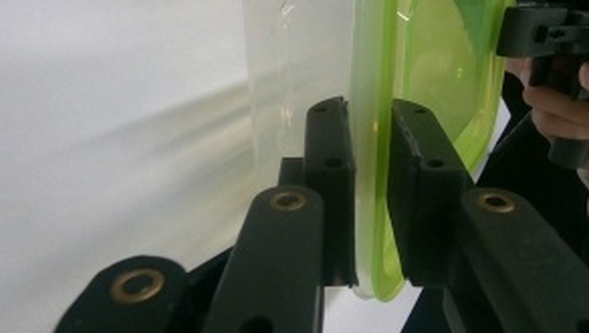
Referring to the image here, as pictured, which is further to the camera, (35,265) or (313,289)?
(35,265)

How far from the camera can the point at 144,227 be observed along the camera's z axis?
0.151m

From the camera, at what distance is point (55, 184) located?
136 millimetres

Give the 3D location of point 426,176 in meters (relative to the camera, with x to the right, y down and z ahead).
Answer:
(0.025, 0.002, 0.081)

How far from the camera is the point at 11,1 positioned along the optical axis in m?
0.143

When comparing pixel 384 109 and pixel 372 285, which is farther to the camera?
pixel 372 285

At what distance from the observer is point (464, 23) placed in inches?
7.39

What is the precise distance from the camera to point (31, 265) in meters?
0.125

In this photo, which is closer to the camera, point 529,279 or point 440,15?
point 529,279

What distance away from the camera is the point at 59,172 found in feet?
0.452

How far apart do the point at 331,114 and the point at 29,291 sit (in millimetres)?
93

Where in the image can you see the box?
(313, 35)

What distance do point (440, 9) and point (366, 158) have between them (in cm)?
10.4

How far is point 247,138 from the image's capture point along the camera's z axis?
0.646 ft

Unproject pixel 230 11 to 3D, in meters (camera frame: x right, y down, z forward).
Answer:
(-0.031, -0.076, 0.214)

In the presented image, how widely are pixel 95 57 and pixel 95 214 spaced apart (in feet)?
0.184

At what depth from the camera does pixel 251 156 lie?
196mm
